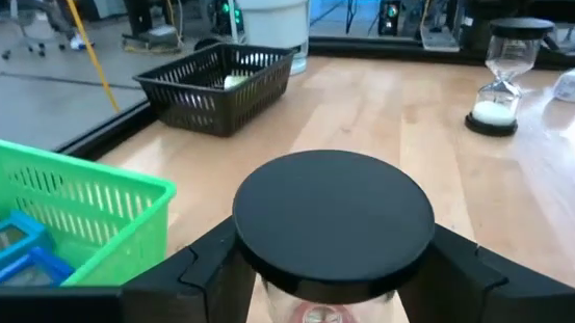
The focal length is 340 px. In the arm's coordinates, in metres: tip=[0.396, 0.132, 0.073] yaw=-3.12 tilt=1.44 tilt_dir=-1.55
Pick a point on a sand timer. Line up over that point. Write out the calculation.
Sand timer: at (334, 221)
Going straight down, the gripper lands at: (318, 214)
Error right in the picture ≈ 0.001 m
Error up in the picture ≈ -0.029 m
Picture right, in the arm's axes = (cos(yaw), sin(yaw)) = (cos(-3.12), sin(-3.12)) = (-1.000, -0.022)
Picture up, in the arm's axes = (-sin(yaw), cos(yaw)) = (0.022, -1.000)
Move = error right × picture right + error up × picture up = 0.001 × (-1.000, -0.022) + (-0.029) × (0.022, -1.000) = (-0.002, 0.029) m
New position = tip + move = (0.396, 0.132) + (-0.002, 0.029) = (0.394, 0.161) m
Length of the move = √((-0.002)² + 0.029²) = 0.029 m
Lined up before the move (within 0.02 m)? 0.029 ≥ 0.02, so no
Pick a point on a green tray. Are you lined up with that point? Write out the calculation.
Green tray: at (99, 204)
Going straight down, the gripper lands at: (318, 214)
Error right in the picture ≈ -0.116 m
Error up in the picture ≈ 0.064 m
Picture right, in the arm's axes = (cos(yaw), sin(yaw)) = (cos(-3.12), sin(-3.12)) = (-1.000, -0.022)
Picture up, in the arm's axes = (-sin(yaw), cos(yaw)) = (0.022, -1.000)
Move = error right × picture right + error up × picture up = -0.116 × (-1.000, -0.022) + 0.064 × (0.022, -1.000) = (0.117, -0.061) m
New position = tip + move = (0.396, 0.132) + (0.117, -0.061) = (0.513, 0.071) m
Length of the move = √(0.117² + (-0.061)²) = 0.132 m
Lined up (within 0.02 m)? 0.132 ≥ 0.02, so no
